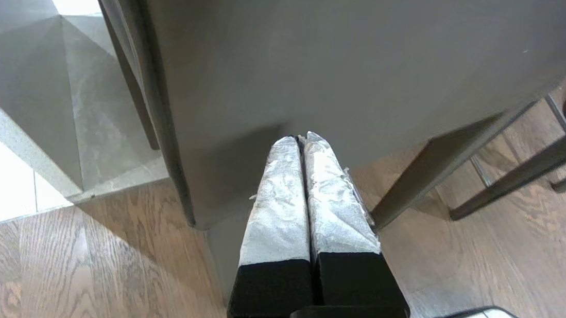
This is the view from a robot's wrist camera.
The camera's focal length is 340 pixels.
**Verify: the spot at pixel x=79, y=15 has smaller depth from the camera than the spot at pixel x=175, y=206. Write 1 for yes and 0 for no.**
0

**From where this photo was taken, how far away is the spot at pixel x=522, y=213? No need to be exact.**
37 inches

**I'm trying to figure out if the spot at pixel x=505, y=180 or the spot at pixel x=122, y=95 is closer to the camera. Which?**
the spot at pixel x=505, y=180

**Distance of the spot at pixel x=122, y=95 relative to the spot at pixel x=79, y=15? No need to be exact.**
13 inches

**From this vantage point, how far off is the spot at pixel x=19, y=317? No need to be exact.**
24 inches

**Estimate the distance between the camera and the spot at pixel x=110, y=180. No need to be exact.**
29 inches

